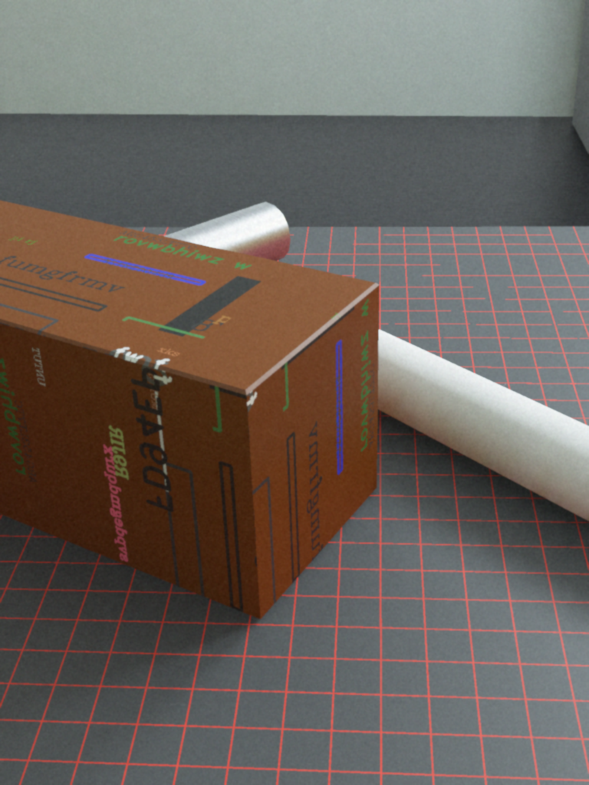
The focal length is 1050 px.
> Do you think pixel x=326, y=103 or pixel x=227, y=511 is closer to the camera? Use a full sentence.
The nearer to the camera, of pixel x=326, y=103 and pixel x=227, y=511, is pixel x=227, y=511.
> Compute the depth of pixel x=128, y=272 in camera coordinates. A rough figure will do. Use a full sentence.
The camera sees pixel x=128, y=272 at a depth of 30 cm.
> Give me the depth of pixel x=486, y=367. A rough figure will do. Use a full sentence.
Looking through the camera, pixel x=486, y=367 is about 39 cm away.
> Could you estimate how far pixel x=246, y=198 is from the camera? A rough figure will do. Use a full sentence.
From the look of it, pixel x=246, y=198 is 267 cm from the camera.
> Pixel x=269, y=449 — depth? A rough figure will do. Use a full sentence.
The estimated depth of pixel x=269, y=449 from the camera is 26 cm.
